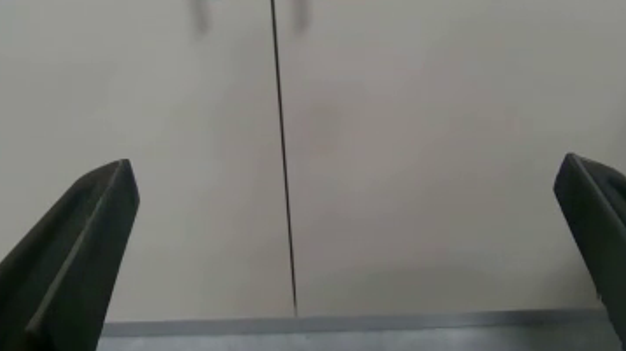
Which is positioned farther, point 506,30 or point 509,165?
point 509,165

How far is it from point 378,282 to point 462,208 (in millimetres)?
138

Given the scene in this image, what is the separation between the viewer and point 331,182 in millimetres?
556

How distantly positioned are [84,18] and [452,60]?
28.9 cm

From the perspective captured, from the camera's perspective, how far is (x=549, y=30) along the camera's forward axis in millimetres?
460

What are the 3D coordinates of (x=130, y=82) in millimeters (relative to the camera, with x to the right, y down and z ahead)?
(-150, -76, 472)

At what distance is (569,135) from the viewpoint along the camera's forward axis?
53.1cm

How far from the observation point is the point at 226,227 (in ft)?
1.926

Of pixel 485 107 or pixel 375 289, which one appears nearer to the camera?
pixel 485 107

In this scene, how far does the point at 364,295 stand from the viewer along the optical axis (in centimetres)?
67.7

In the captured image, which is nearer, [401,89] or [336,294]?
[401,89]

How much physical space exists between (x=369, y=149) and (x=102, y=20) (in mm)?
250

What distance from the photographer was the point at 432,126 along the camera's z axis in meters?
0.517

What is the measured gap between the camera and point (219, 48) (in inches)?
17.90

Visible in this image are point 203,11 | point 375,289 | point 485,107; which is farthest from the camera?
point 375,289

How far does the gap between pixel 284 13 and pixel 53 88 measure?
0.657 ft

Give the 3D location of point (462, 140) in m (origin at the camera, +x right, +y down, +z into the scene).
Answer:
(0.136, -0.032, 0.529)

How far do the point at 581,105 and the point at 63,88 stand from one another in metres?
0.444

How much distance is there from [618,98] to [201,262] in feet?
1.430

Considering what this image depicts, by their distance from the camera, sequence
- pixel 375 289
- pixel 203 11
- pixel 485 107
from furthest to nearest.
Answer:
pixel 375 289
pixel 485 107
pixel 203 11

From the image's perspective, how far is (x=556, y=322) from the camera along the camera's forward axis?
2.593ft

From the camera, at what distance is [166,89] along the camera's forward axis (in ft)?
1.566

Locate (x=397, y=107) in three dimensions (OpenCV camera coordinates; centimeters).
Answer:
(7.3, -5.9, 50.2)
